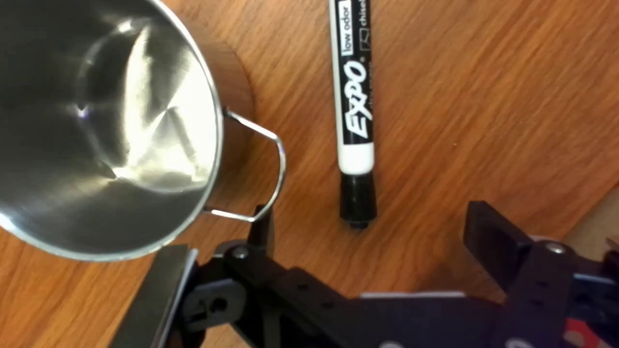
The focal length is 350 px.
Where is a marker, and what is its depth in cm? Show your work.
Location: (353, 146)
Endpoints: (335, 115), (371, 113)
Span in pixels = √((371 - 335)² + (115 - 113)²) = 36 px
Actual span ≈ 1.6 cm
Distance = focal length × actual span / span in pixels = 350 × 1.6 / 36 = 15.6 cm
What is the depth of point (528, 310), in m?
0.082
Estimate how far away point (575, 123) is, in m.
0.167
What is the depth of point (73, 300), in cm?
20.6
